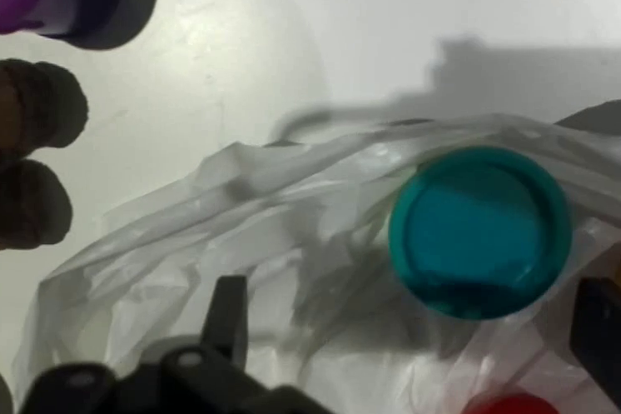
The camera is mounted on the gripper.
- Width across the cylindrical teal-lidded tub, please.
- Approximately 0.051 metres.
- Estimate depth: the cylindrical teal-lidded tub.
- Approximately 0.179 metres.
